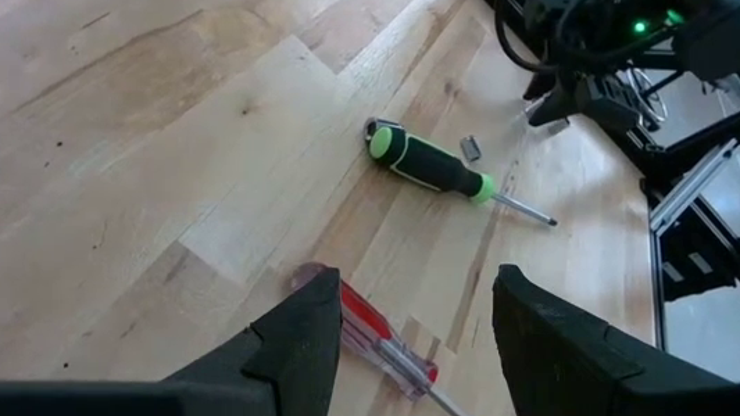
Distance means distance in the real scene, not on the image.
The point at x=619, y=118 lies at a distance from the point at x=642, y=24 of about 7 centimeters.
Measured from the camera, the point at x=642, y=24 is 35 centimeters away.
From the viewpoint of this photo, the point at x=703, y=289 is 69 centimeters away.
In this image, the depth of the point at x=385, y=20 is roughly 41 centimeters.
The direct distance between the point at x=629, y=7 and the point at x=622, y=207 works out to 27 centimeters.
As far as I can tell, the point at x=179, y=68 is 26 centimeters from the camera.
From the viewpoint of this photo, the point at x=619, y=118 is 38 centimeters away.
